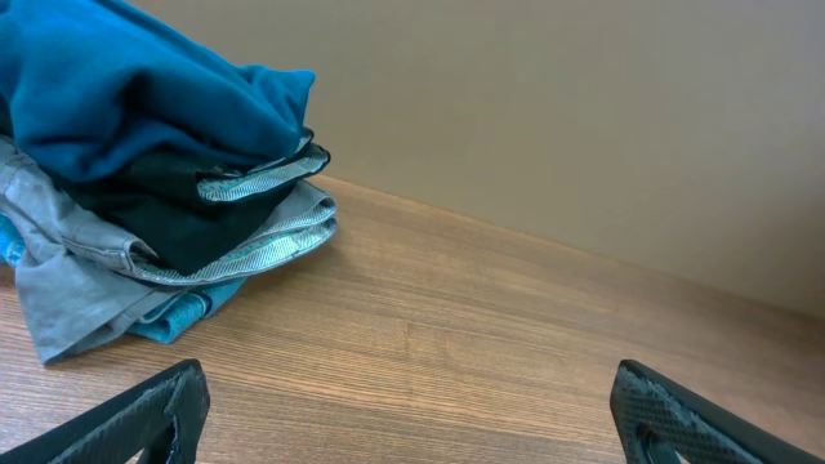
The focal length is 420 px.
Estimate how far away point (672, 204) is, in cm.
66.6
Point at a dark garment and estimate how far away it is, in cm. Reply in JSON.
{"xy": [147, 199], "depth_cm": 24.5}
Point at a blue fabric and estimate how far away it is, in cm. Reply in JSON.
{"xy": [116, 89], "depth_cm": 20.4}
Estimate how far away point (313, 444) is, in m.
0.26
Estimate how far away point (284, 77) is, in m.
0.33
